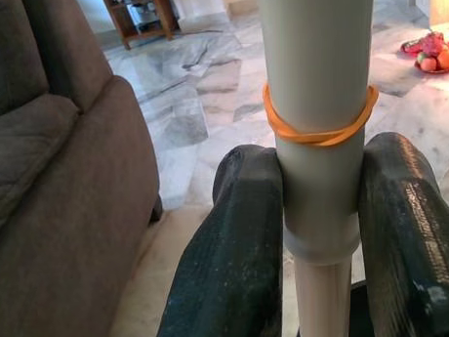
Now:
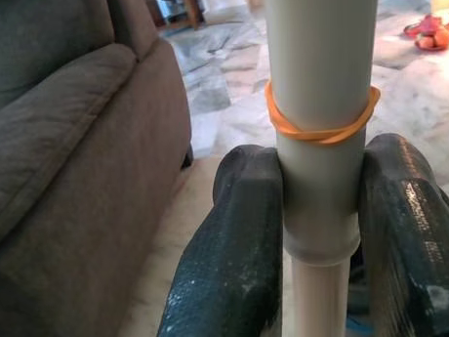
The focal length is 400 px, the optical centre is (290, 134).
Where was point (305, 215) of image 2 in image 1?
on the gripper
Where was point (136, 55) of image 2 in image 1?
[78, 106]
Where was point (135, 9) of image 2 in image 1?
[77, 45]
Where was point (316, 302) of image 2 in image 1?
moved
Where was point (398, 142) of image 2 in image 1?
on the gripper
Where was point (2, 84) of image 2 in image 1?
out of view
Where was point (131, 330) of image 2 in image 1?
out of view
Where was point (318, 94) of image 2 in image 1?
moved
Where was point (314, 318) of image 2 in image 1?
moved
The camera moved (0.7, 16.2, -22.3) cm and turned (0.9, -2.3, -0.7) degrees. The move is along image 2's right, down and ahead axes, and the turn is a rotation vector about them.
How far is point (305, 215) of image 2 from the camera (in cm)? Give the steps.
Same point in image 1: it moves with the camera, so can't triangulate
Depth by eye ≈ 9.6 cm
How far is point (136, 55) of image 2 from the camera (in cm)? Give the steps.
Same point in image 1: (78, 106)
Lens distortion: small
With the camera's turn undone = (78, 106) rotated by (-0.9, 2.3, 0.7) degrees = (99, 110)
Shift in y = 110 - 55 = 55 px
Pixels from centre = 110 - 134 = -24 px
Depth = (focal length * move down - pixels from centre * move ahead) / shift = (400 * 16.2 - (-24) * (-22.3)) / 55 = (6480 - 535.2) / 55 = 5944.8 / 55 = 108.1 cm
